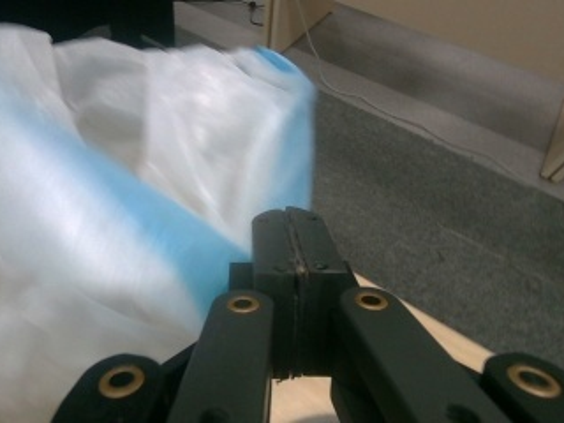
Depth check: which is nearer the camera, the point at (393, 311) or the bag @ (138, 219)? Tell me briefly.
Should be the point at (393, 311).
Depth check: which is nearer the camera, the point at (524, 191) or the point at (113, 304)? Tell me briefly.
Should be the point at (113, 304).
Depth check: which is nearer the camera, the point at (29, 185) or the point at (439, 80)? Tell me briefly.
Should be the point at (29, 185).
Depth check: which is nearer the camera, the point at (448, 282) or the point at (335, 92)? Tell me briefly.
Should be the point at (448, 282).
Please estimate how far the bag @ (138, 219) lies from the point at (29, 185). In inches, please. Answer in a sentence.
I get 1.5 inches.
